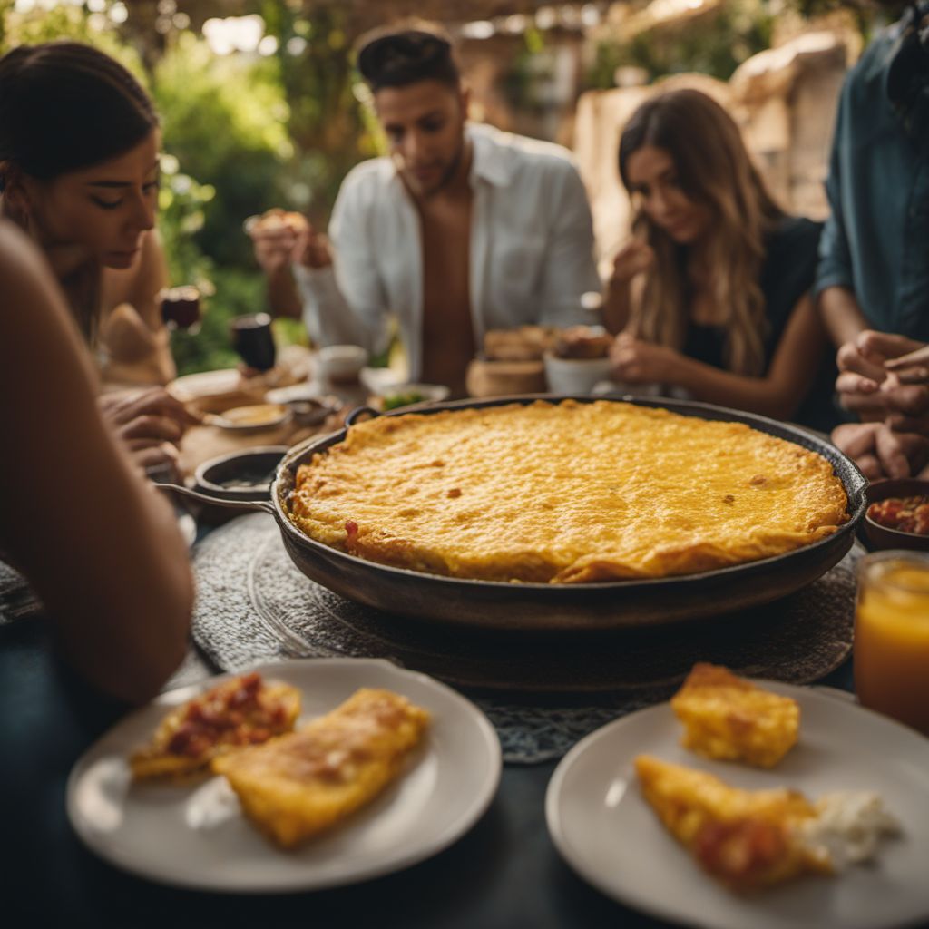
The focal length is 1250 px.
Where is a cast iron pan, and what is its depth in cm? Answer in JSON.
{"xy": [569, 598], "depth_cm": 66.7}
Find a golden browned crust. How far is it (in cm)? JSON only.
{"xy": [565, 493], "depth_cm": 83.6}
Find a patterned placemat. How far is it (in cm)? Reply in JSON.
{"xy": [504, 662], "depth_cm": 71.9}
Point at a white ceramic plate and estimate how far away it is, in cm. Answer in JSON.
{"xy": [238, 848], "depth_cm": 57.0}
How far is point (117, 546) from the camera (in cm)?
58.8
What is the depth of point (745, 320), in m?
1.310
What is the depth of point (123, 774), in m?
0.597
